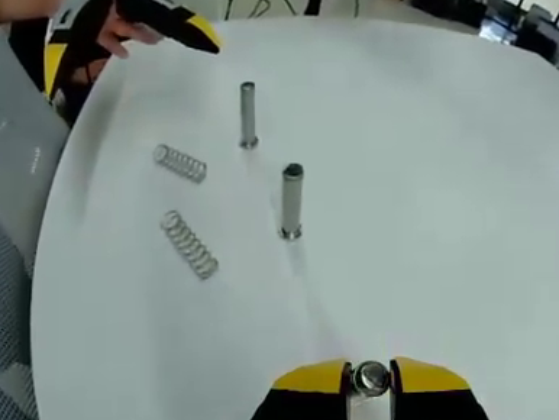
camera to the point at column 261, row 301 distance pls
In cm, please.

About 17.5 cm.

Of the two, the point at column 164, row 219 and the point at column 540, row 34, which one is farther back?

The point at column 540, row 34.

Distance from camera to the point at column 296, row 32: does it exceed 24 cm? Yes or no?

Yes.

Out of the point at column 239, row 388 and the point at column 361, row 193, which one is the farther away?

The point at column 361, row 193.

